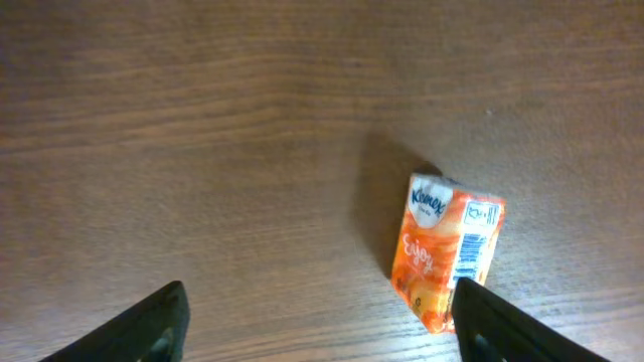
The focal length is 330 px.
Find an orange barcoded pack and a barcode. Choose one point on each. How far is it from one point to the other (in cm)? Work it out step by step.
Orange barcoded pack: at (453, 221), depth ≈ 15.6 cm
Barcode: at (468, 259), depth ≈ 16.0 cm
Difference in the image plane ≈ 2.1 cm
Depth difference = 16.0 − 15.6 = 0.4 cm
Total distance = √(difference in the image plane² + depth difference²) = √(2.1² + 0.4²) = 2.1 cm
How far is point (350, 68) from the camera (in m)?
0.18
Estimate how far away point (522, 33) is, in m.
0.19
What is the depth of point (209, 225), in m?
0.19
